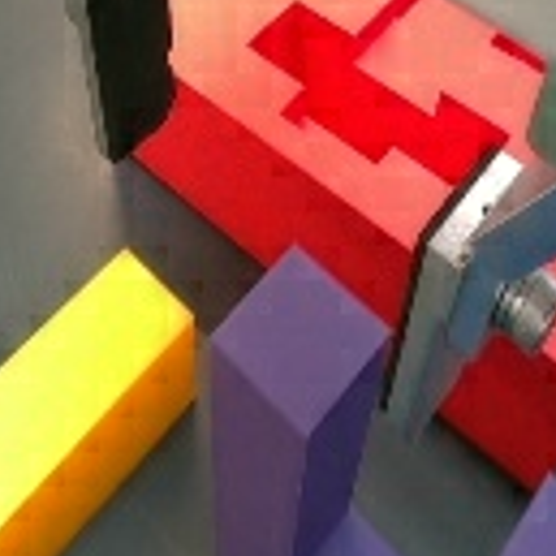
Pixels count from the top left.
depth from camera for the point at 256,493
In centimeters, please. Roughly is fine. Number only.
17

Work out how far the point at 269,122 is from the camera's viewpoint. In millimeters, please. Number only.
263

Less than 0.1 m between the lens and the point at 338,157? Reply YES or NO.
NO

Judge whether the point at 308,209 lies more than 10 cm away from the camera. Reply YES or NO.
YES

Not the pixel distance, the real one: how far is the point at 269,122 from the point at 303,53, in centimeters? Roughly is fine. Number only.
6

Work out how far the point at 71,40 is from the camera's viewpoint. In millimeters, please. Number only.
377

